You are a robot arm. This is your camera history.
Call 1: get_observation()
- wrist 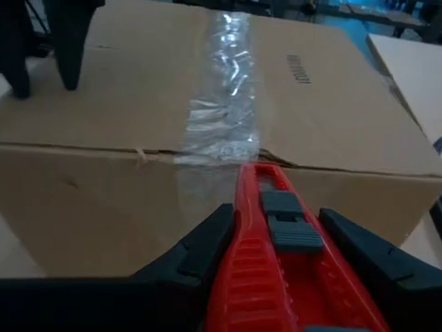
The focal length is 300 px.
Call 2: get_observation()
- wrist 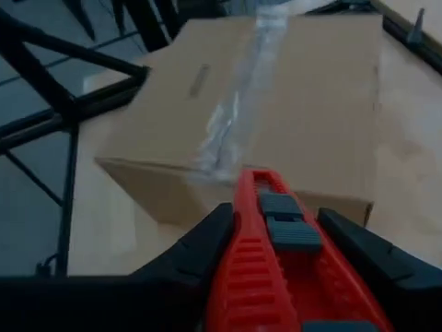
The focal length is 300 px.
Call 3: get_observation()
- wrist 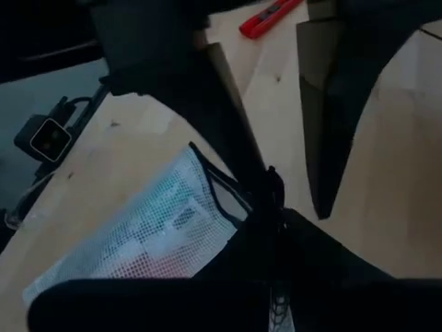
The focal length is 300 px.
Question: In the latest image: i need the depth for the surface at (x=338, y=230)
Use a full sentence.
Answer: The camera depth at the surface at (x=338, y=230) is 299 mm.

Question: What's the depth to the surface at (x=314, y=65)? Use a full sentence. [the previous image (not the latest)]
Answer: The camera is separated from the surface at (x=314, y=65) by 359 mm.

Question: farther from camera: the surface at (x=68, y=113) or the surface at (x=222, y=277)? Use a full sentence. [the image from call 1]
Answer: Measured from the camera, the farther of the surface at (x=68, y=113) and the surface at (x=222, y=277) is the surface at (x=68, y=113).

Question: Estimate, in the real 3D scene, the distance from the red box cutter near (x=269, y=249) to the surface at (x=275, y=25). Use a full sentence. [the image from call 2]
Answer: The real-world distance between the red box cutter near (x=269, y=249) and the surface at (x=275, y=25) is approximately 438 mm.

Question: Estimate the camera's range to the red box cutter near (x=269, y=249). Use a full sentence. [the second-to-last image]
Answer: The camera's distance to the red box cutter near (x=269, y=249) comes out to 72 mm.

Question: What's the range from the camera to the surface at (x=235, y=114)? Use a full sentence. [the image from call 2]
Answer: The surface at (x=235, y=114) lies at roughly 347 mm from the camera.

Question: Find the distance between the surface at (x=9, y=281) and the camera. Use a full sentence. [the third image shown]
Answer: Along the camera's viewing axis, the surface at (x=9, y=281) is 340 mm out.

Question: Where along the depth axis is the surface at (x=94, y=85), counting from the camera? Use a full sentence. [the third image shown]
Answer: The surface at (x=94, y=85) appears at a camera distance of 478 mm.

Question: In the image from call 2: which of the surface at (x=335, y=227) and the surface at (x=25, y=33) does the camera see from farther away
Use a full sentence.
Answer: For the surface at (x=335, y=227) versus the surface at (x=25, y=33), the deeper object is the surface at (x=25, y=33).

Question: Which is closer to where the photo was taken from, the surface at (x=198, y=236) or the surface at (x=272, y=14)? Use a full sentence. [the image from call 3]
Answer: Comparing the surface at (x=198, y=236) and the surface at (x=272, y=14), the smaller distance from the camera belongs to the surface at (x=198, y=236).

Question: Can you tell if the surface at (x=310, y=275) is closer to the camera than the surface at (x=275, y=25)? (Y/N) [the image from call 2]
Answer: Y

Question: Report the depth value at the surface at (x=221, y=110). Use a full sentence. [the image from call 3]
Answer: From the lens, the surface at (x=221, y=110) is about 90 mm away.

